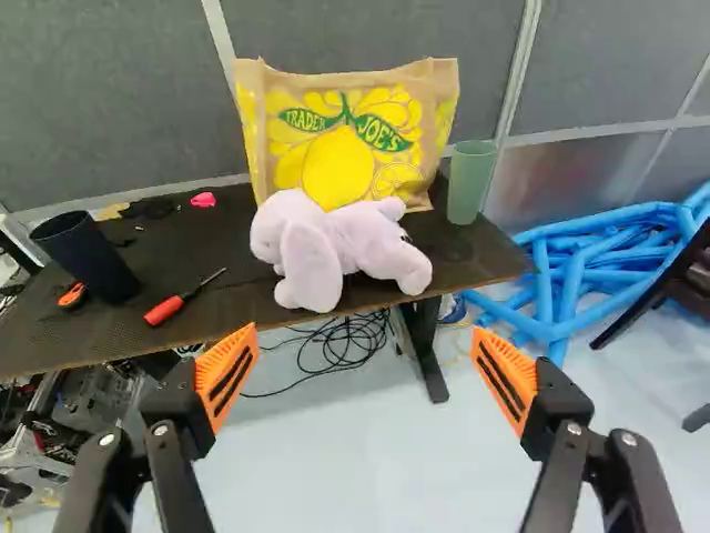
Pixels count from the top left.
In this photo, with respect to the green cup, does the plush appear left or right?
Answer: left
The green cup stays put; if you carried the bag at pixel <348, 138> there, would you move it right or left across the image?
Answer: right
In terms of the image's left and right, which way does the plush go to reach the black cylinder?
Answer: left
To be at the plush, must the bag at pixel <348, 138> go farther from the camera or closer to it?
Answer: closer
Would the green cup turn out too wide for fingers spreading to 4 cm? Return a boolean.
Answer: true
